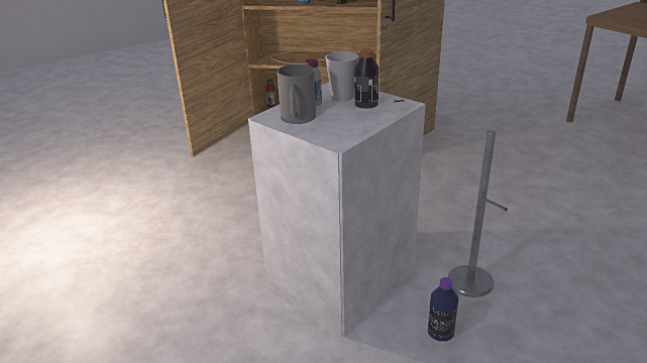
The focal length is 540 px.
**Question:** What's the z-distance of the cup located at x=341, y=75 from the camera? Roughly is fine. Don't use digits.
**Answer:** One hundred twenty-nine centimetres.

**Question:** Which is farther from the spot the photo was taken from, the spot at x=96, y=246 or the spot at x=449, y=339?
**Answer:** The spot at x=96, y=246.

**Question:** From where the camera stands, is the spot at x=306, y=335 or the mug located at x=297, y=94 closer?
**Answer:** The mug located at x=297, y=94.

